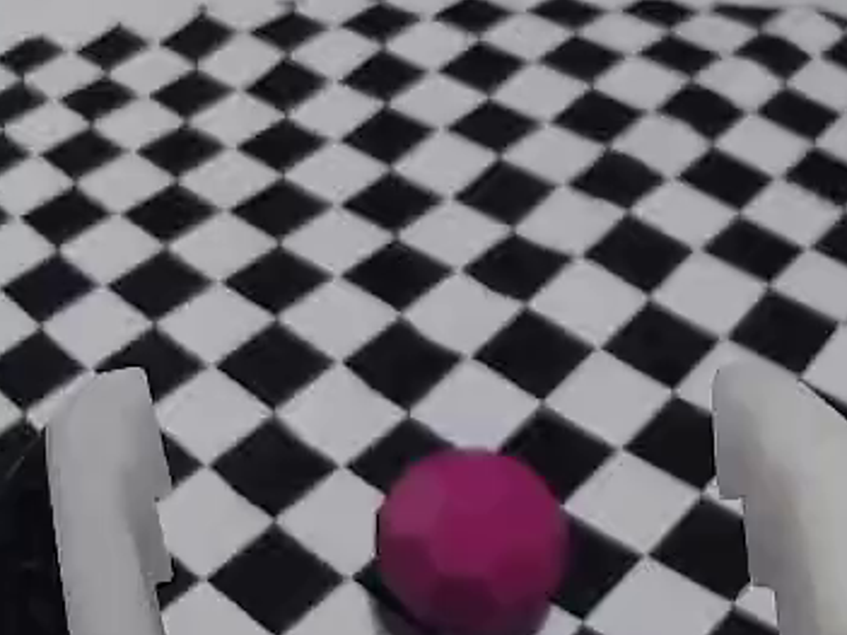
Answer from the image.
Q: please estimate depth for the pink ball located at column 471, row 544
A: Estimated at 0.21 meters.
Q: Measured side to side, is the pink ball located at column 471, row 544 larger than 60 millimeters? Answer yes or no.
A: No.
